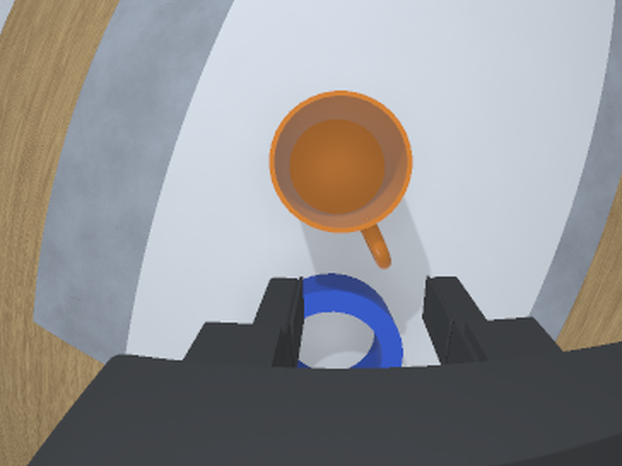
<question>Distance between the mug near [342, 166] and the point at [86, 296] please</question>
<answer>The distance is about 27.4 cm.</answer>
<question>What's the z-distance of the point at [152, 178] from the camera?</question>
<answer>Roughly 30.1 cm from the viewpoint.</answer>
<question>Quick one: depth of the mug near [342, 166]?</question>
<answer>28.8 cm.</answer>
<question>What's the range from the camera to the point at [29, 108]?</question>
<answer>About 122.3 cm.</answer>
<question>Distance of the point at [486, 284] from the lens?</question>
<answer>Looks like 30.1 cm.</answer>
